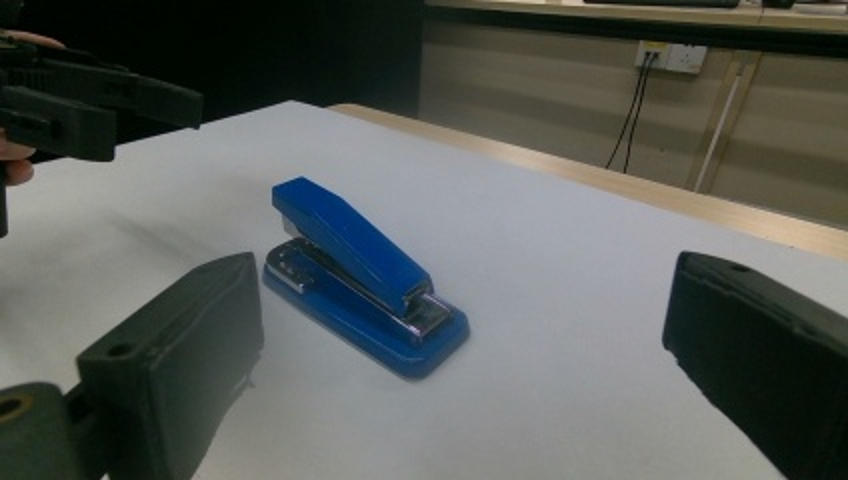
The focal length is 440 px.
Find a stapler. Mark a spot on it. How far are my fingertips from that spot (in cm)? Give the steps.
Where the fingertips would meet: at (457, 264), depth: about 11.2 cm
Stapler: at (341, 271), depth: about 24.4 cm
Forward = object depth - fingertip depth = 24.4 - 11.2 = 13.2 cm
Right of the fingertips: about -5.5 cm
Down from the fingertips: about 1.1 cm
Total distance = sqrt(forward^2 + right^2 + down^2) = sqrt(13.2^2 + (-5.5)^2 + 1.1^2) = 14.3 cm
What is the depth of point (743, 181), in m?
1.270
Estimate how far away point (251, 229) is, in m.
0.327
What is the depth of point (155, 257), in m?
0.297
